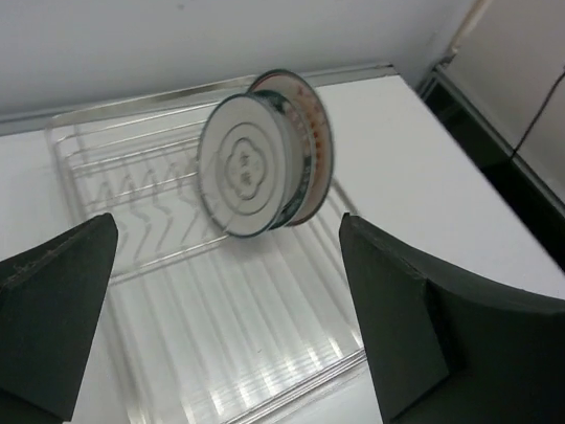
**Give a pixel on a whitish plate, and its distance along the optical axis in cm. Return JSON.**
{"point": [246, 168], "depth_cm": 53.9}

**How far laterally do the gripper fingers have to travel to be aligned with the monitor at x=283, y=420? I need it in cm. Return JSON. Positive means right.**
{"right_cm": null}

